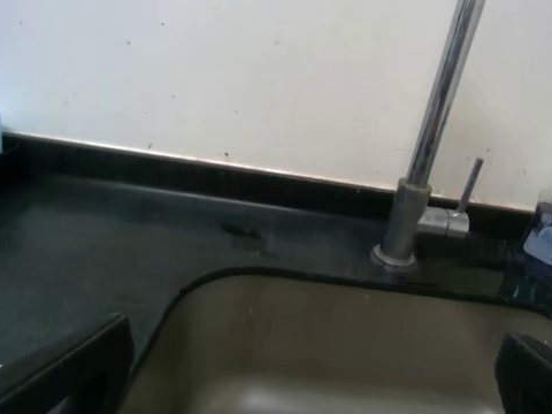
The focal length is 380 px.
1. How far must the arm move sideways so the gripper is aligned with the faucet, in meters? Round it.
Right: 0.10 metres
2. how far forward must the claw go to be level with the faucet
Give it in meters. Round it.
0.29 metres
